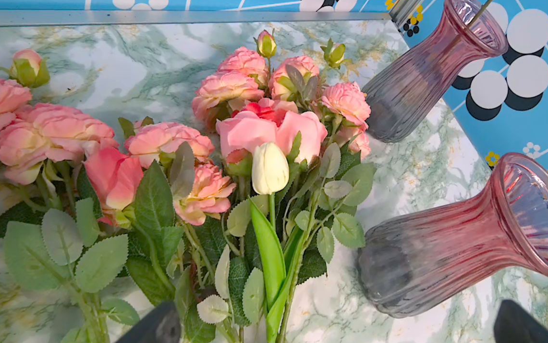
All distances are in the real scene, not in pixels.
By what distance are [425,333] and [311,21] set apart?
1.651ft

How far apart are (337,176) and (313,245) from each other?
0.073 meters

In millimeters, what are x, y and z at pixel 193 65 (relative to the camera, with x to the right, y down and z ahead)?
(-102, -133, 438)

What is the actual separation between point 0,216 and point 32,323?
8.2 cm

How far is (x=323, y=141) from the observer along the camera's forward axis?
370 millimetres

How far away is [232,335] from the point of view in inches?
11.56

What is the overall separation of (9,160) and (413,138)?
0.520m

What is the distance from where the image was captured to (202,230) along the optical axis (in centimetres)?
32.5

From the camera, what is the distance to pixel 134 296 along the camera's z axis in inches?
12.44

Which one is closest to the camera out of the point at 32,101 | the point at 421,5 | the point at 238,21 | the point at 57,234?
the point at 57,234

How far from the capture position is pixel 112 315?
0.280 metres

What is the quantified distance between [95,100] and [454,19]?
1.335ft

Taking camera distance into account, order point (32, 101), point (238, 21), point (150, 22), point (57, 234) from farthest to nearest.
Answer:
1. point (238, 21)
2. point (150, 22)
3. point (32, 101)
4. point (57, 234)

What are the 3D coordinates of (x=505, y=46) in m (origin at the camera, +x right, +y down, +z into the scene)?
(0.282, -0.142, 0.340)

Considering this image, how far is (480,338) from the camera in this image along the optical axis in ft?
1.381

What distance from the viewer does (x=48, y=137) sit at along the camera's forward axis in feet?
0.925

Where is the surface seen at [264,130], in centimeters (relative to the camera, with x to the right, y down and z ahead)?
(-0.7, -4.0, 32.5)

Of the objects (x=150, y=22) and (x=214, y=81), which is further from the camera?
(x=150, y=22)

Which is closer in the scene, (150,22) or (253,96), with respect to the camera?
(253,96)

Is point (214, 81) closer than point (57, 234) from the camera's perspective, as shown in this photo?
No

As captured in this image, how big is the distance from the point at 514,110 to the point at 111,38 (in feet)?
2.326

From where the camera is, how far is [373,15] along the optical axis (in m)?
0.697

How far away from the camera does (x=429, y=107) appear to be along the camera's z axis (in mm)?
442
